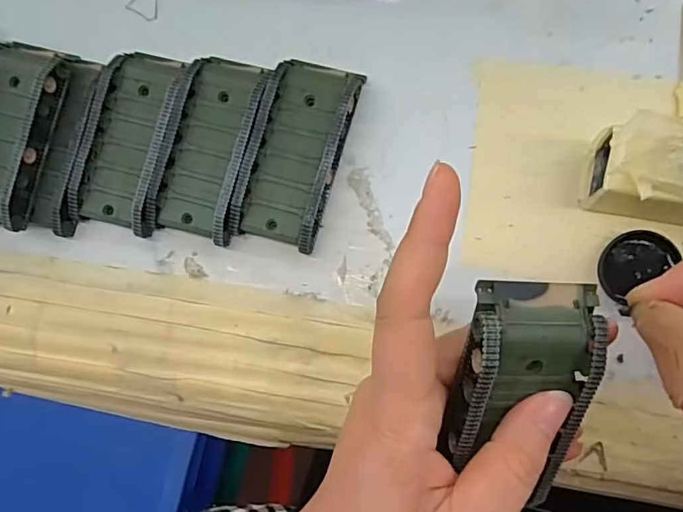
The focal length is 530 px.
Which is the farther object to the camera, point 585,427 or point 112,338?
point 112,338

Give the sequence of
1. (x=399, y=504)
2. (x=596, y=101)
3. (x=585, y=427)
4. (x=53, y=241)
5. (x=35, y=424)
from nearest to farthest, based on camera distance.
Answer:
(x=399, y=504)
(x=585, y=427)
(x=596, y=101)
(x=53, y=241)
(x=35, y=424)

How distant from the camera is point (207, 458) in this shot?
1.403 feet

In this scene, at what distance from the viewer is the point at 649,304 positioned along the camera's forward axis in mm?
158

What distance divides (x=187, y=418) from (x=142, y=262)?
0.282ft

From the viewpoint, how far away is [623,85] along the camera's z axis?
0.878 ft

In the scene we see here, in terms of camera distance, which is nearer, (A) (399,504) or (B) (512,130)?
(A) (399,504)

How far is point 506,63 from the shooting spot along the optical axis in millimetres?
278

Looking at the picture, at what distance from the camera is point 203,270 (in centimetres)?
28.3

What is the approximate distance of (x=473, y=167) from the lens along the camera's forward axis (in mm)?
272

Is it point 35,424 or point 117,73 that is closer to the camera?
point 117,73

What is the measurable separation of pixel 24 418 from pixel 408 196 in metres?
0.601

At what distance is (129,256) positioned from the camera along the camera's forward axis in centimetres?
29.0

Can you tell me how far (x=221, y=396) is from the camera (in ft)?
0.860

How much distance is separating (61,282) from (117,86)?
0.109m

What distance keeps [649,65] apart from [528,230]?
0.334 feet

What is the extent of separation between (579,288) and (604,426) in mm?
103

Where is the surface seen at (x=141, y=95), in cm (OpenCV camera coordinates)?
(-10.5, -8.4, 29.2)

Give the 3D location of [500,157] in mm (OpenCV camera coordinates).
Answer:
(81, -49, 271)

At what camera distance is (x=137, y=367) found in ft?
0.888

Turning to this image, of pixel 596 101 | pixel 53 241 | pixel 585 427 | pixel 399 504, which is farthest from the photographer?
pixel 53 241

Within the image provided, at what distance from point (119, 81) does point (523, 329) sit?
0.802 feet

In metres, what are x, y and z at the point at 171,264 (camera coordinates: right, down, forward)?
(-0.090, 0.005, 0.285)
